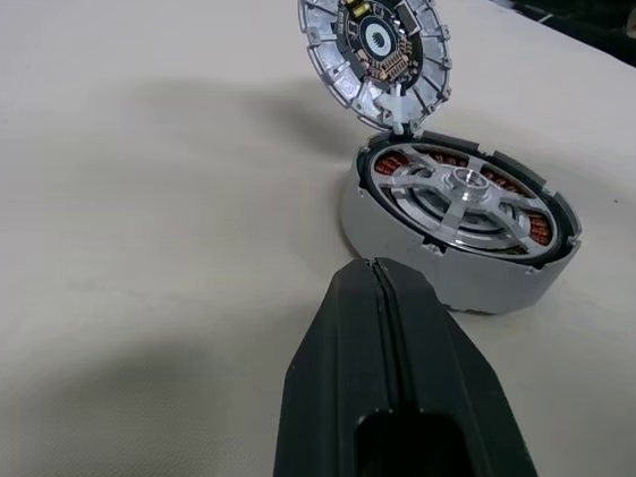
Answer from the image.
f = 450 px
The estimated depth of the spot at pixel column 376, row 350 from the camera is 0.064 m.
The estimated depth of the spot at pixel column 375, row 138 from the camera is 0.199 m.
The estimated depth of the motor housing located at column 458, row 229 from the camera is 0.163 m.
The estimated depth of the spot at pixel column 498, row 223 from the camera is 0.169 m.
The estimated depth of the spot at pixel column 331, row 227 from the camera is 0.184 m.
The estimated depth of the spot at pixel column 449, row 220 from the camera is 0.163 m.
